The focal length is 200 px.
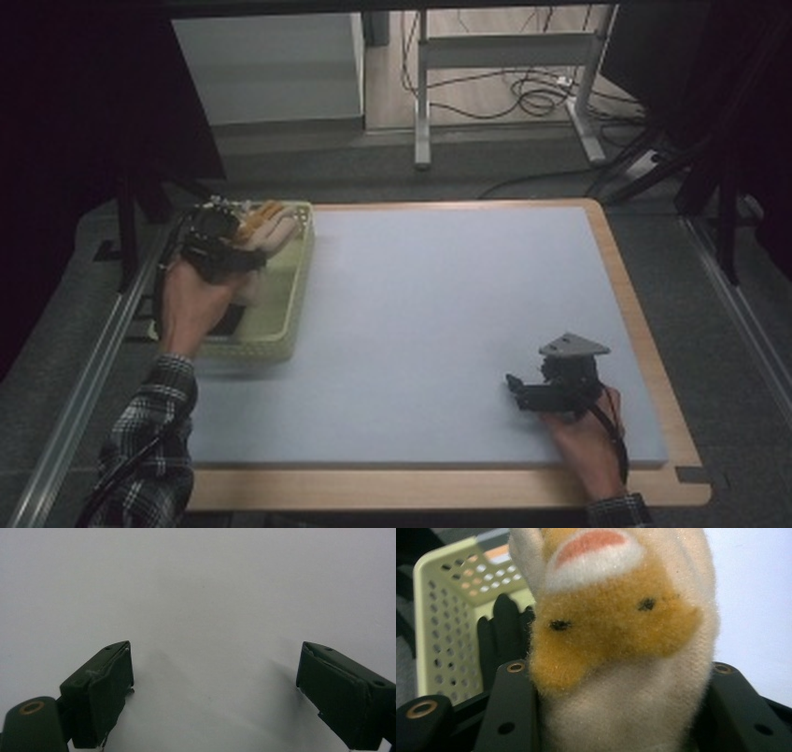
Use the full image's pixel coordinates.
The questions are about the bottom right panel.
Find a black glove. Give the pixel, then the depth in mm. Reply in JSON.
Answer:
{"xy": [501, 636], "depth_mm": 221}

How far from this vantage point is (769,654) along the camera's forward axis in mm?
228

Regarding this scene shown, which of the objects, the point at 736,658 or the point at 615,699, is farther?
the point at 736,658

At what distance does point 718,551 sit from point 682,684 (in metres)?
0.292

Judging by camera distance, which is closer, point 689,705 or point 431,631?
point 689,705

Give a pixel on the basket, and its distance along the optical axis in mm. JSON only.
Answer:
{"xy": [445, 621], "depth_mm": 210}

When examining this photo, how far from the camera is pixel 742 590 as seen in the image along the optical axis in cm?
25.6

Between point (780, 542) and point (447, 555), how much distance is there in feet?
1.358

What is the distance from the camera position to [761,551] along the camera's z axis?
0.895ft

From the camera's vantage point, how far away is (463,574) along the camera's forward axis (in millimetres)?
231

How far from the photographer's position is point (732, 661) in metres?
0.228

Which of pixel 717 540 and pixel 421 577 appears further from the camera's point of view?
pixel 717 540

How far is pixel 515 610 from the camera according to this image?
0.789 ft

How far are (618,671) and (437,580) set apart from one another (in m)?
0.249

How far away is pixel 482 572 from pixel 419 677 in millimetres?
132

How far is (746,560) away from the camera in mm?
270

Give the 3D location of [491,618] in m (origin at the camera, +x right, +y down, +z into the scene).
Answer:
(-0.134, -0.029, 0.264)

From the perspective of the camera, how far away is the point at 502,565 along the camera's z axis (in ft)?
0.781

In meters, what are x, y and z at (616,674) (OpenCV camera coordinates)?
(0.007, 0.010, 0.063)
